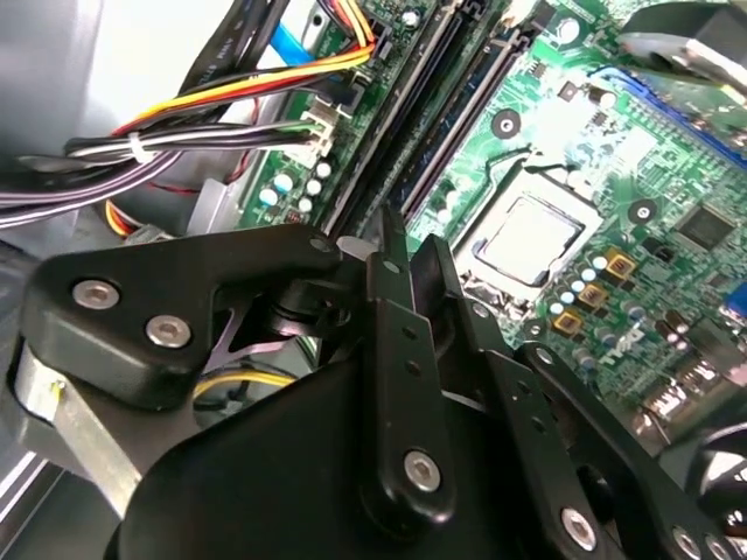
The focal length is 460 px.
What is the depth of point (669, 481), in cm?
9.1
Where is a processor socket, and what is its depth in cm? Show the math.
Location: (535, 224)
Opposite edges: (487, 284), (564, 186)
Span in the image = √((564 − 487)² + (284 − 186)²) = 125 px
Physical span ≈ 5.5 cm
Depth = focal length × physical span ÷ span in the image = 460 × 5.5 ÷ 125 = 20.2 cm
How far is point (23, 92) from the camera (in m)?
0.208
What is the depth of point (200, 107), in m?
0.142
